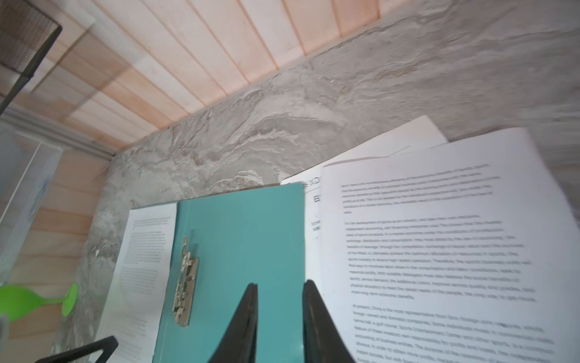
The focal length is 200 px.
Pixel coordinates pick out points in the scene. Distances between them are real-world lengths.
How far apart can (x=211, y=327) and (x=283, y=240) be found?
0.164 meters

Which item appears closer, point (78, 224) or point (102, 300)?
point (102, 300)

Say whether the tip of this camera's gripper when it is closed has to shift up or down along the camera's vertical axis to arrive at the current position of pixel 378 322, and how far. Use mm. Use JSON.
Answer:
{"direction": "down", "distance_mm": 88}

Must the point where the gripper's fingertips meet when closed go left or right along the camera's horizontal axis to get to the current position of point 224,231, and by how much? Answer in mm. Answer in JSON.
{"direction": "left", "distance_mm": 86}

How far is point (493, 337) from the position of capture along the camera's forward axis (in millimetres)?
168

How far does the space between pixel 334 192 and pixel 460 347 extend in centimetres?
17.4

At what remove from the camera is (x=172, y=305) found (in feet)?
1.163

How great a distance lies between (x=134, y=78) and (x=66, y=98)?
0.749 feet

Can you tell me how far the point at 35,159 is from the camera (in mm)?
528

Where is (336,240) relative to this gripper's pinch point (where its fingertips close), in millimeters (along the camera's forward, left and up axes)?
(160, -77, -22)

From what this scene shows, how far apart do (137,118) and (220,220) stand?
0.456 m

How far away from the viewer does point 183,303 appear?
338 mm

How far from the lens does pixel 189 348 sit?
31.0cm

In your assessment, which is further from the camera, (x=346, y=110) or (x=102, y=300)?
(x=102, y=300)

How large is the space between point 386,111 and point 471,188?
0.127 m

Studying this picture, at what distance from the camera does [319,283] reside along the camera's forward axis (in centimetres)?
24.8

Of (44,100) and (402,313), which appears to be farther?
(44,100)

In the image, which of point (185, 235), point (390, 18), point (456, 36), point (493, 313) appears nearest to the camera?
point (493, 313)

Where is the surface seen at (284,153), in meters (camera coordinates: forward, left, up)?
(0.340, -0.014, 0.039)

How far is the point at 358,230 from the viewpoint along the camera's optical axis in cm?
24.5

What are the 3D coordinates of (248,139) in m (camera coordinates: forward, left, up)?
(0.394, 0.052, 0.069)

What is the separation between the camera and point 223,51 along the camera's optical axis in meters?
0.418

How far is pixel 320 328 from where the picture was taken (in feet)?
0.218

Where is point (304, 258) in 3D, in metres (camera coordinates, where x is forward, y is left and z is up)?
(0.266, -0.038, -0.098)

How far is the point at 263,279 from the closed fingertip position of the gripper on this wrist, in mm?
209

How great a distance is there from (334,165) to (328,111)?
0.092 m

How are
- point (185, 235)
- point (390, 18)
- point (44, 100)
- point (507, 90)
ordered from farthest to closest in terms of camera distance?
point (44, 100) > point (185, 235) > point (390, 18) > point (507, 90)
